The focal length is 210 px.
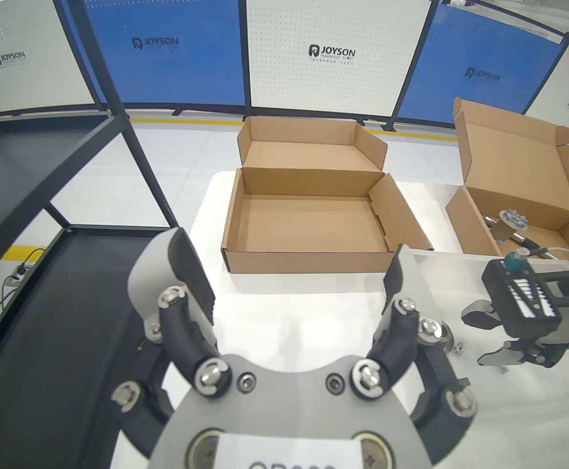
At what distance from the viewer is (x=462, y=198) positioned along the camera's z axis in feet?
1.434

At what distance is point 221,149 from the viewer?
1.692m

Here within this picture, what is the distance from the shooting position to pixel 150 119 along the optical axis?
191.8cm

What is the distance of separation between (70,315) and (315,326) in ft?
1.879

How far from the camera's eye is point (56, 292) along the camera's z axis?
19.85 inches

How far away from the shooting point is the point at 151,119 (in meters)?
1.921

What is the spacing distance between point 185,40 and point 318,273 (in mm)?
1994

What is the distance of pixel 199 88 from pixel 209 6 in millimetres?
533

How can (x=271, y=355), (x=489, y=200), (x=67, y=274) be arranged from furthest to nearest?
(x=67, y=274) > (x=489, y=200) > (x=271, y=355)

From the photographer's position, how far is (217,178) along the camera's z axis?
0.522 metres

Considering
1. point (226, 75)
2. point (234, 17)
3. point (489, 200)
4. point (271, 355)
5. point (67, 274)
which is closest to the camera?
point (271, 355)

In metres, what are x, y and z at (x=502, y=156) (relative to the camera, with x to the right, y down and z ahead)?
(0.541, -0.195, 0.482)

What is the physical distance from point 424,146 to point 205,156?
1.857m

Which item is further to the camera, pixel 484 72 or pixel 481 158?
pixel 484 72

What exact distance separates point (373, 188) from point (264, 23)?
5.370ft

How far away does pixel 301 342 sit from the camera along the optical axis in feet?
0.954

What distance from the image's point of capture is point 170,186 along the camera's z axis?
1.376 meters

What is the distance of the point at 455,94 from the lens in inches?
66.36

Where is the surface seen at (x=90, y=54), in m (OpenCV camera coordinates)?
(-0.345, -0.325, 0.340)

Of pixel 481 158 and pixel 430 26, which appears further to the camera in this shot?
pixel 430 26

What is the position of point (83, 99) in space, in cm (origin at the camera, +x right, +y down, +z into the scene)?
(-183.6, -124.9, 179.0)

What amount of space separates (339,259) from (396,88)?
1985 millimetres
